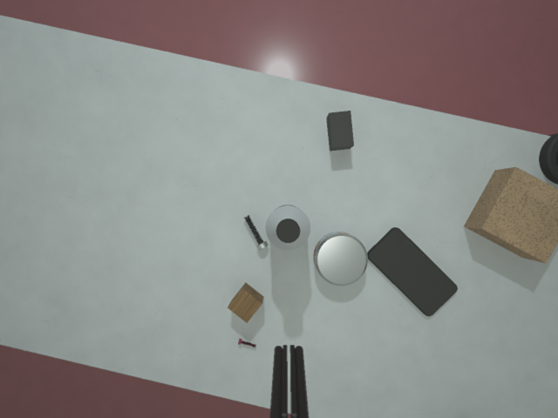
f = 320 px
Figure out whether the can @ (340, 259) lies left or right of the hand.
right

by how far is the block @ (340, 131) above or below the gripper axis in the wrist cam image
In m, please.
up: 0.116m

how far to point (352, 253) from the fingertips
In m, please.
0.415m

